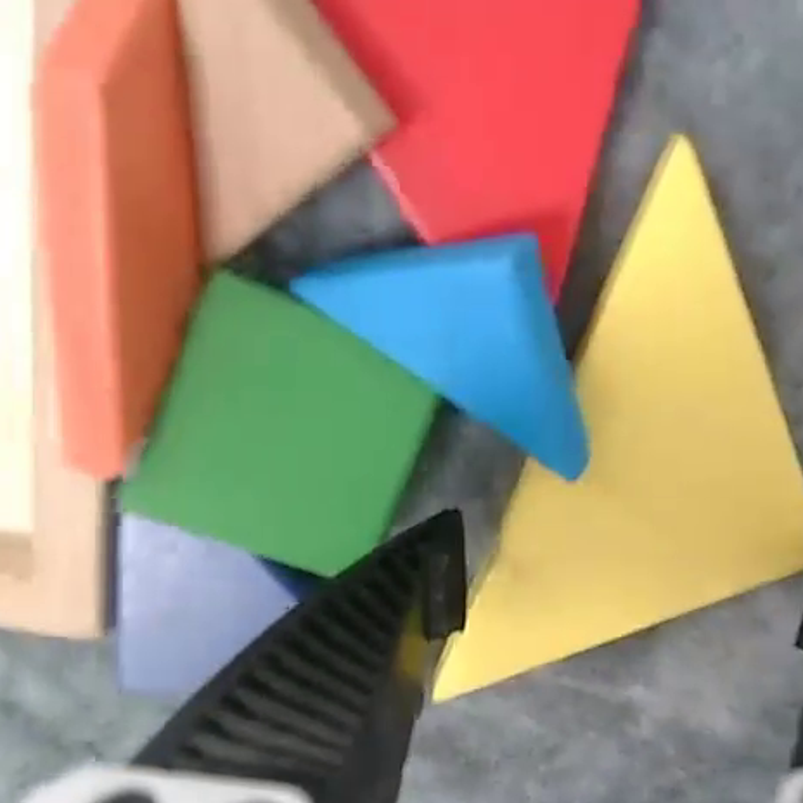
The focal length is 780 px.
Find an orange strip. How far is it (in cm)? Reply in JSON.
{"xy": [104, 227], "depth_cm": 9.0}
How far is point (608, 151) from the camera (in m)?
0.110
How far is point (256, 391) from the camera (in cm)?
11.1
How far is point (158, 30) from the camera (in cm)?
9.1
